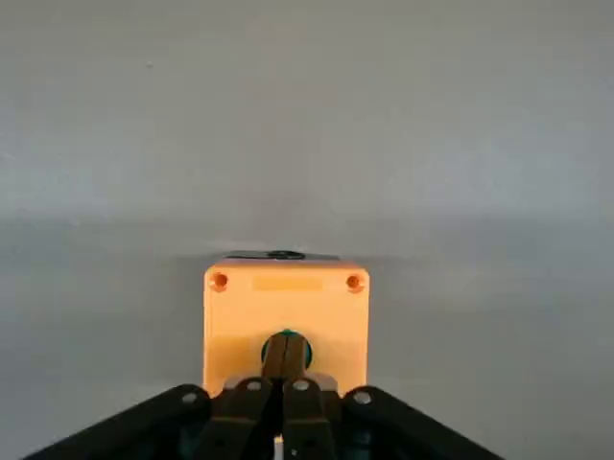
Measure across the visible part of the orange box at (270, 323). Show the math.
Real span ≈ 7.3 cm
Opposite edges: (204, 323), (367, 323)
Apparent span = 367 − 204 = 163 px
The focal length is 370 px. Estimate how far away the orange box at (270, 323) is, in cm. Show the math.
Distance = focal length × real span / apparent span = 370 × 7.3 / 163 = 16.6 cm
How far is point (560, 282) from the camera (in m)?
0.245
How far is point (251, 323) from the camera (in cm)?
16.5
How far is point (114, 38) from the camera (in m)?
0.218
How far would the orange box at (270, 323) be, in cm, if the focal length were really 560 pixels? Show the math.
Distance = focal length × real span / apparent span = 560 × 7.3 / 163 = 25.1 cm
